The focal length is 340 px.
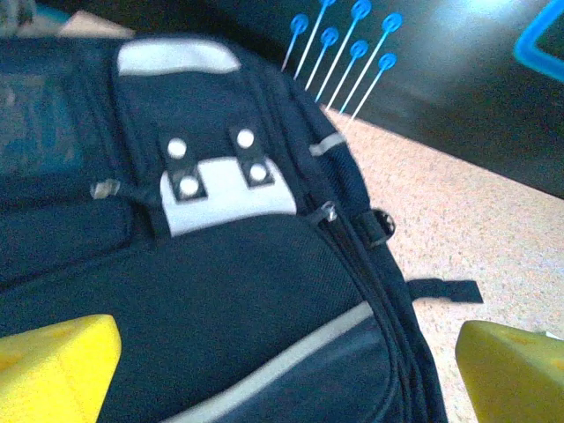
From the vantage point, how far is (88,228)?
220 millimetres

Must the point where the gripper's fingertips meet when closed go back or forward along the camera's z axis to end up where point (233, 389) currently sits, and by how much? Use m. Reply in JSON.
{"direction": "forward", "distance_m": 0.088}

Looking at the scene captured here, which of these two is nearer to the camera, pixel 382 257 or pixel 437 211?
pixel 382 257

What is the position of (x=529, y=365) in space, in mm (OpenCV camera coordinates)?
(49, 30, 67)

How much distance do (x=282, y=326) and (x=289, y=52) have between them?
327 millimetres

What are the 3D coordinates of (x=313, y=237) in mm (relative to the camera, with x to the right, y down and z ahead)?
(24, 21, 267)

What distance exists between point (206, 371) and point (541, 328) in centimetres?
36.5

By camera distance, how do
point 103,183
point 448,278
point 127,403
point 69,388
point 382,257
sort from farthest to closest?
point 448,278 → point 382,257 → point 103,183 → point 127,403 → point 69,388

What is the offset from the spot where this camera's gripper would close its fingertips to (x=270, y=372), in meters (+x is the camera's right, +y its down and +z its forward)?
(-0.008, 0.057, 0.099)

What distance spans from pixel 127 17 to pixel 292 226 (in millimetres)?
339

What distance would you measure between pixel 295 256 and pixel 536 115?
1.277 ft

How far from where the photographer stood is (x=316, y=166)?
32.1 centimetres

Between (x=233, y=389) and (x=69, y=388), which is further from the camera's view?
(x=233, y=389)

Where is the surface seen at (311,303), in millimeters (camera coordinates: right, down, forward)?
(20, 62, 231)

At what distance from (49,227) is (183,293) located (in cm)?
9.3

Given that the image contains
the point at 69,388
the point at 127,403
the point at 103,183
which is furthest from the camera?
the point at 103,183

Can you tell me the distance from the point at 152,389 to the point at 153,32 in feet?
1.31

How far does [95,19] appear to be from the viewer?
409mm

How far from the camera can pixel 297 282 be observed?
0.24 m

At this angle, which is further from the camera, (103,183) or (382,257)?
(382,257)

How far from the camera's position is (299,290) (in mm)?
234

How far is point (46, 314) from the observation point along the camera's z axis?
182 millimetres

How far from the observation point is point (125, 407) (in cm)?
17.2

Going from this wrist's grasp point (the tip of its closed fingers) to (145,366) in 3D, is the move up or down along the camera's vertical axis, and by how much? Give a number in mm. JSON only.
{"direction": "down", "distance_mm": 49}

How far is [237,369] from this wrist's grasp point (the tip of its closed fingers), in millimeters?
118

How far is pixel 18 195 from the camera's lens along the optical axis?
0.22m

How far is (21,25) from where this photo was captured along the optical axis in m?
0.39
